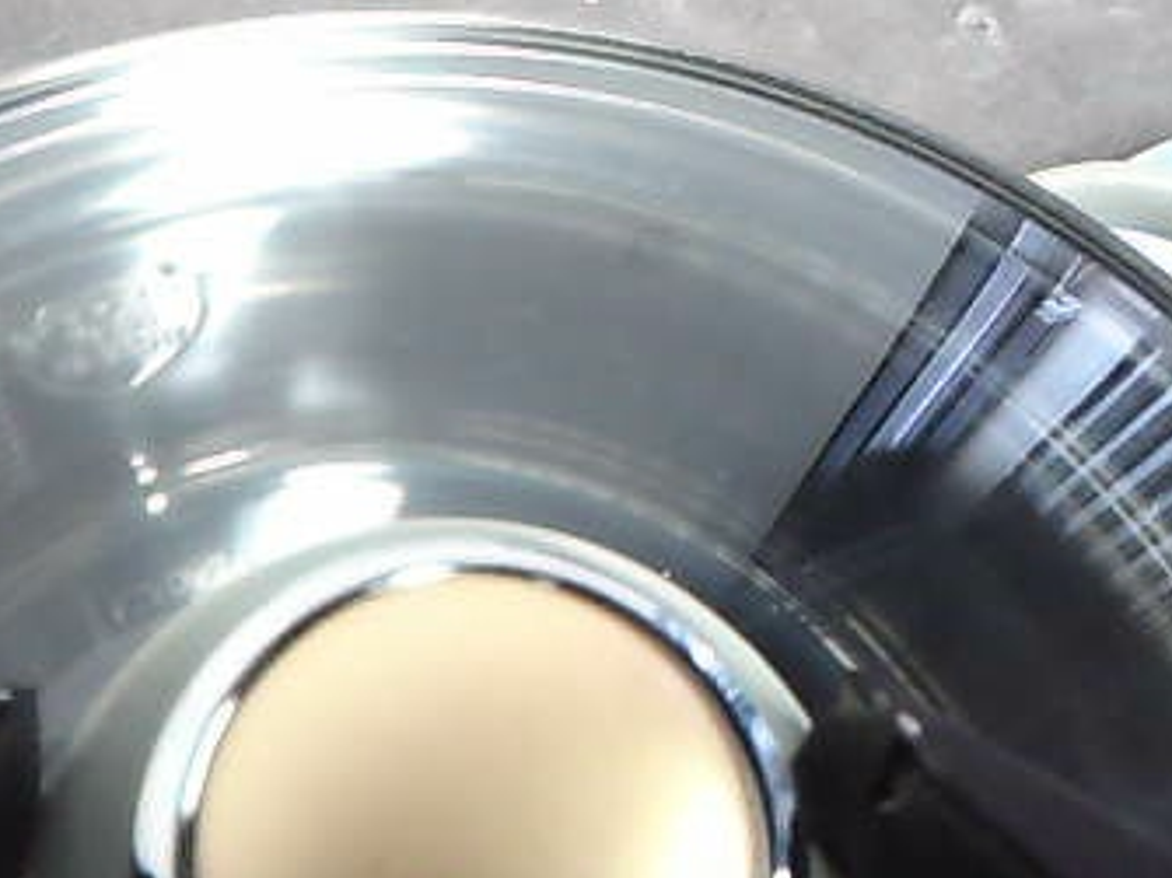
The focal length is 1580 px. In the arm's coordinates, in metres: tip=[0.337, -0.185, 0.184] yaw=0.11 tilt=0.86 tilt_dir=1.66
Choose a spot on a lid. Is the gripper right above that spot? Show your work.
Lid: at (173, 313)
Where the gripper would land: (434, 732)
Gap right in the picture ≈ -0.036 m
Gap up in the picture ≈ 0.079 m
Picture right, in the arm's axes = (cos(yaw), sin(yaw)) = (cos(0.11), sin(0.11)) = (0.994, 0.110)
Picture up, in the arm's axes = (-sin(yaw), cos(yaw)) = (-0.110, 0.994)
Move = gap right × picture right + gap up × picture up = -0.036 × (0.994, 0.110) + 0.079 × (-0.110, 0.994) = (-0.044, 0.075) m
Target = tip + move = (0.337, -0.185) + (-0.044, 0.075) = (0.293, -0.110) m
Distance to move = √((-0.044)² + 0.075²) = 0.087 m
Lined up (within 0.02 m)? 0.087 ≥ 0.02, so no
